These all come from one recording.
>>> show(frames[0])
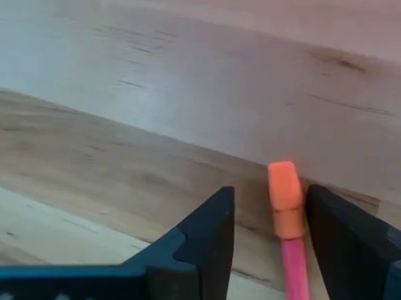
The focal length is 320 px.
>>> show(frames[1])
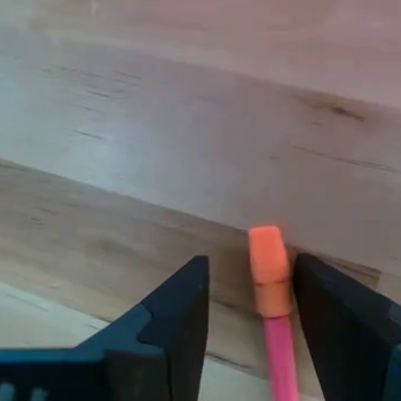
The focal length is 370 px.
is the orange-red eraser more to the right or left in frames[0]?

right

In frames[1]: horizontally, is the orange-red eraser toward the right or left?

right

